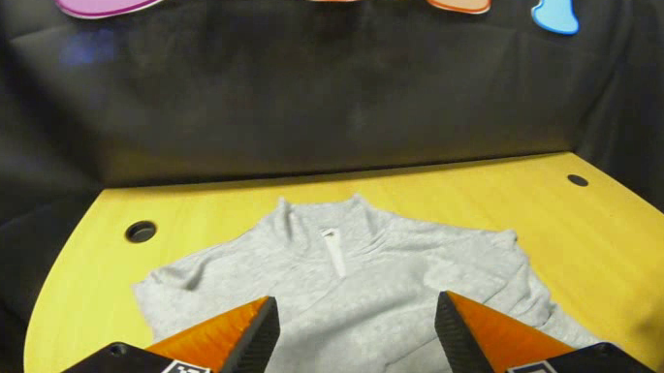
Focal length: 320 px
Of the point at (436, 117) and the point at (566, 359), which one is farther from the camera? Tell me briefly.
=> The point at (436, 117) is the farther one.
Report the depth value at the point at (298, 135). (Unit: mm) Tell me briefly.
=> I'd say 468 mm.
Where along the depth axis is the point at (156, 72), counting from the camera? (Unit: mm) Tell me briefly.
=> Around 349 mm.
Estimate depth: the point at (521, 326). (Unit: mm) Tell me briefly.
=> Approximately 97 mm.
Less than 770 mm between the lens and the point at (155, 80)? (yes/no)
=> yes
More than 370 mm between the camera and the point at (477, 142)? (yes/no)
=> yes
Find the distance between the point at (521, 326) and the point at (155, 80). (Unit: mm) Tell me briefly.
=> Looks like 472 mm.
